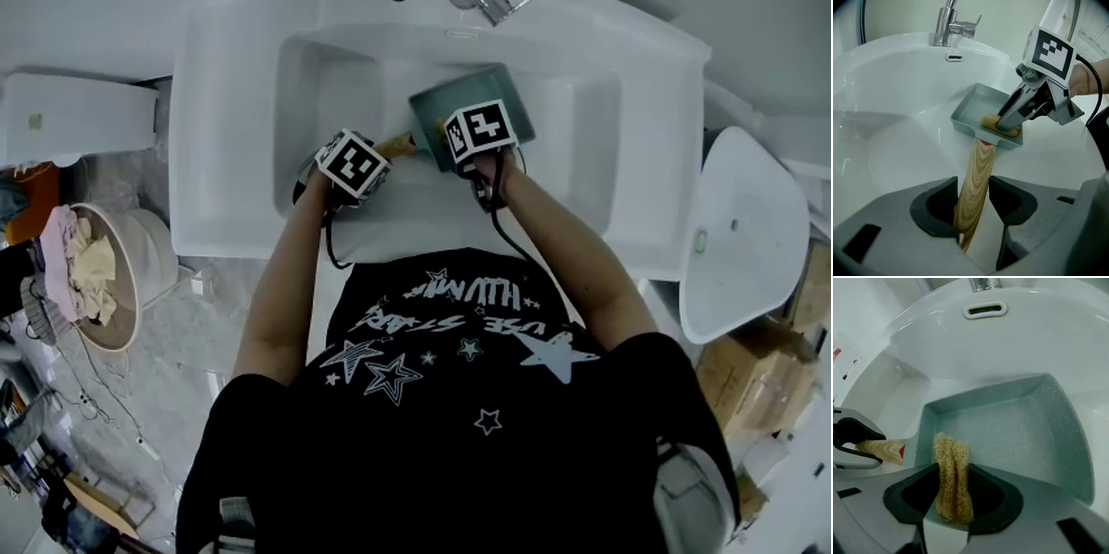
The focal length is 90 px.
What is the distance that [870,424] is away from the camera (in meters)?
0.112

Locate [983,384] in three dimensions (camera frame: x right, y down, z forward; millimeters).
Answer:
(24, -58, 169)

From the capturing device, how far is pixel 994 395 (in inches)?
5.50

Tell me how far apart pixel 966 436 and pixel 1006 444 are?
0.189 ft

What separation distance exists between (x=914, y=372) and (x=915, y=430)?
0.524ft

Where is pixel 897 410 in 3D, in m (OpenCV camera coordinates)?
(-0.186, -0.017, 0.194)

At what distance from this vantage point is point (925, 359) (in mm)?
168

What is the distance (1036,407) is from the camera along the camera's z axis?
131 millimetres

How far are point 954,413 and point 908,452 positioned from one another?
96 millimetres

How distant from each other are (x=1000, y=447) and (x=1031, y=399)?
0.087 meters

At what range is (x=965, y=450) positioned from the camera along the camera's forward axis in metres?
0.104

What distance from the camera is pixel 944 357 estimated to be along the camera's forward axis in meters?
0.153

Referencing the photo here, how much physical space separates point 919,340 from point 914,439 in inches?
7.12

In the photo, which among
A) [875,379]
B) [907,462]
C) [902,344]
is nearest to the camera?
[907,462]

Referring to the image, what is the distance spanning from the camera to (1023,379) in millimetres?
120

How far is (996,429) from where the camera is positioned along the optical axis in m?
0.134

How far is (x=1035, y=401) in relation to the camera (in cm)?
13.5

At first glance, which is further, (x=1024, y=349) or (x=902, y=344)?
(x=902, y=344)

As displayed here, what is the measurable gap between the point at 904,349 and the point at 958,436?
0.226 m

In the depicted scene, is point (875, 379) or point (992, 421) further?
point (875, 379)

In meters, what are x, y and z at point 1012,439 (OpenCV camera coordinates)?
(0.056, 0.031, 0.123)

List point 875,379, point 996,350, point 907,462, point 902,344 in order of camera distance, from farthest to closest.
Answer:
point 875,379
point 902,344
point 996,350
point 907,462

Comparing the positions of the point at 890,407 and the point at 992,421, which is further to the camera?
the point at 890,407
